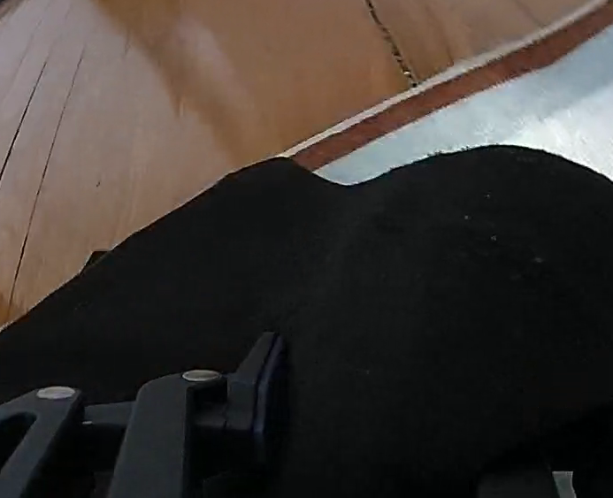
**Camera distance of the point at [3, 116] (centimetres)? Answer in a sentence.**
The point at [3, 116] lies at roughly 66.1 cm from the camera.

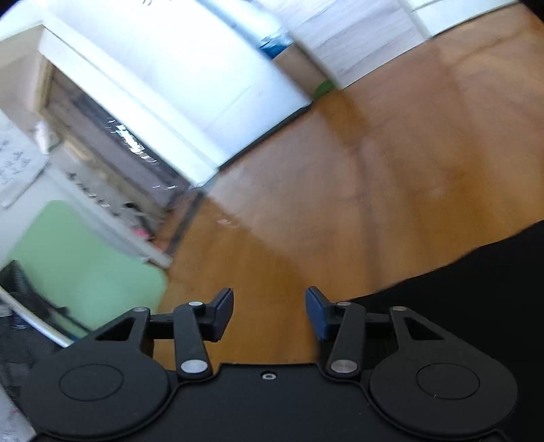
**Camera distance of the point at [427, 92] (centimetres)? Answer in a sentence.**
The point at [427, 92] lies at roughly 41.1 cm from the camera.

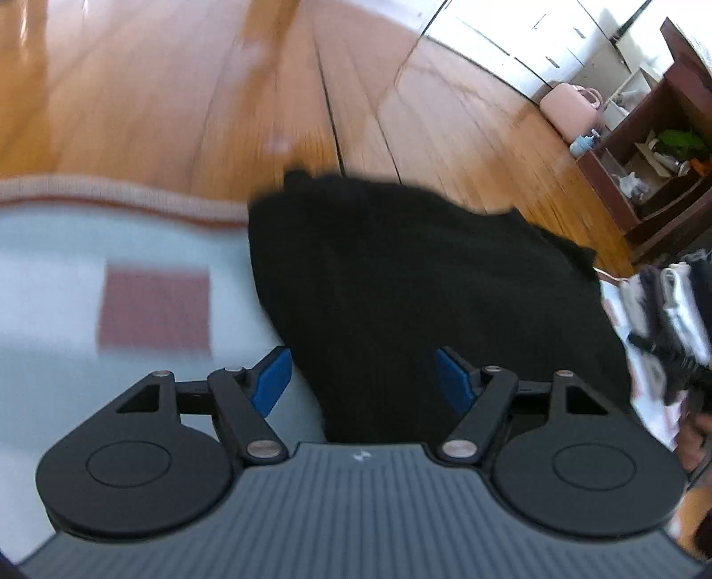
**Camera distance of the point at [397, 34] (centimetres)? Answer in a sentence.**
The point at [397, 34] lies at roughly 71.9 cm from the camera.

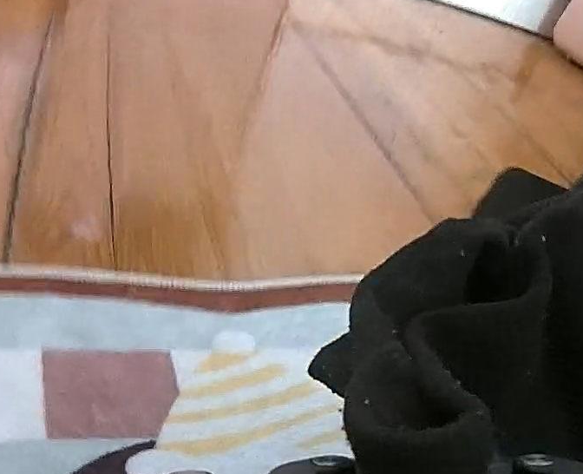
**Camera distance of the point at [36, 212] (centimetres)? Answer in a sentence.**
The point at [36, 212] lies at roughly 40.0 cm from the camera.

